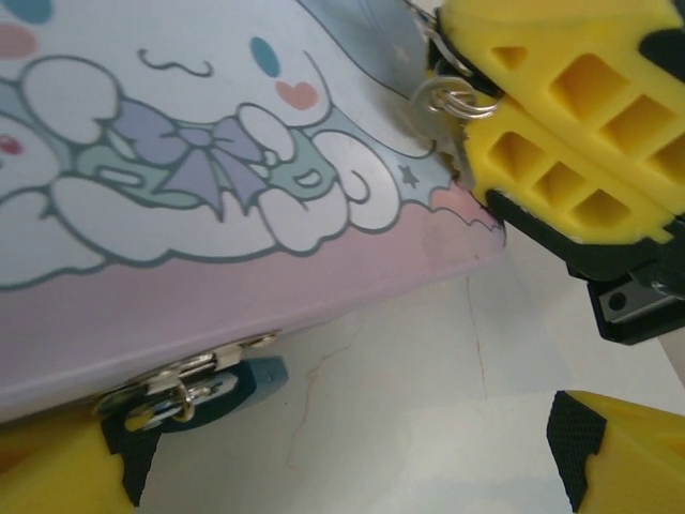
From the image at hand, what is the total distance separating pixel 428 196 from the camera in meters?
0.091

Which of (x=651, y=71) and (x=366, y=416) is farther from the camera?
(x=366, y=416)

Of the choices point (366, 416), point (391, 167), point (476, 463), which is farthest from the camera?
point (476, 463)

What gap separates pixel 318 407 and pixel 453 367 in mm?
81

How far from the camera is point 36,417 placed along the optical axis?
79 millimetres

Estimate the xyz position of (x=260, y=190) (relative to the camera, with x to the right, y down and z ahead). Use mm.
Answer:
(-12, -10, 62)

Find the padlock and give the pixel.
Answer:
(204, 389)

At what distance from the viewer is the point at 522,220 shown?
102 mm

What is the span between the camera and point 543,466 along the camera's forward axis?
213mm

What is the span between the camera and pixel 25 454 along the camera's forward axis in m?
0.070

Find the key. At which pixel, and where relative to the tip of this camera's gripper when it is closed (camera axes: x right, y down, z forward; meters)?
[438, 133], offset (0.020, -0.063, 0.004)

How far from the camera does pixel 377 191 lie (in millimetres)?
79

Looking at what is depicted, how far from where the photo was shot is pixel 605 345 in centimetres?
32.9

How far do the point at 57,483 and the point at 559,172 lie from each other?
11.1cm

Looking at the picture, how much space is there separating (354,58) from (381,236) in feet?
0.138

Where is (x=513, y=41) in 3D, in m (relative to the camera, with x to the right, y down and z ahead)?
(0.031, -0.039, 0.076)

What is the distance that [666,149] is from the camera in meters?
0.081

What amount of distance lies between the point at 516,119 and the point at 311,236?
5.1cm

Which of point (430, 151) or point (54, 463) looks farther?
point (430, 151)
